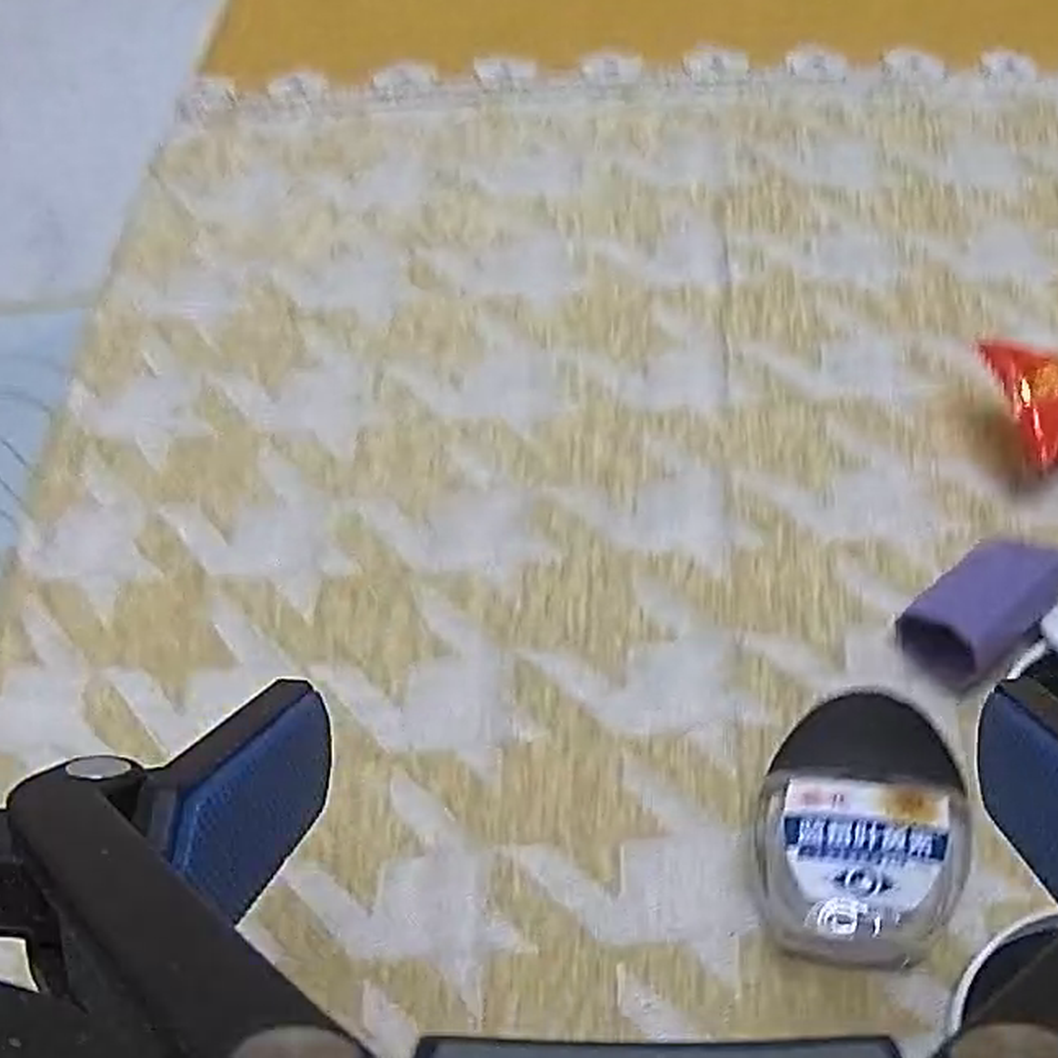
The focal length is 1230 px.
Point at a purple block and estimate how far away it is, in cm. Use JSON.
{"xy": [985, 602], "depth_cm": 23.5}
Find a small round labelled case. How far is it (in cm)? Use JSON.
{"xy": [857, 846], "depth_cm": 19.8}
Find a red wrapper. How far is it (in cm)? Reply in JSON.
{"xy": [1034, 390], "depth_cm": 26.8}
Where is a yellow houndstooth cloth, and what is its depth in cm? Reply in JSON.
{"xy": [502, 363], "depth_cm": 30.1}
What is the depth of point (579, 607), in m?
0.252
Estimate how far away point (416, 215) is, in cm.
34.1
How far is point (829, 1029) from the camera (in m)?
0.190
